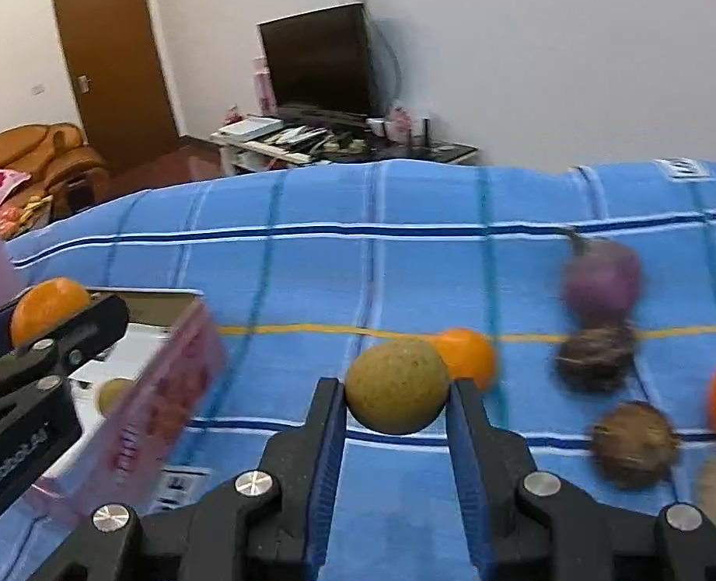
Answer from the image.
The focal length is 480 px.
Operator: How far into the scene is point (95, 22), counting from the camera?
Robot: ~3.296 metres
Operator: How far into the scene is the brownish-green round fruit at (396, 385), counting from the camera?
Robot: ~0.115 metres
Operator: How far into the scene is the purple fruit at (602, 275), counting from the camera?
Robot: ~0.238 metres
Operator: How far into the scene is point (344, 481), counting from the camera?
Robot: ~0.204 metres
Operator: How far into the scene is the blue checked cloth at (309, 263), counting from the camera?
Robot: ~0.337 metres
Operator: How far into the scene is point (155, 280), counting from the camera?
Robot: ~0.365 metres
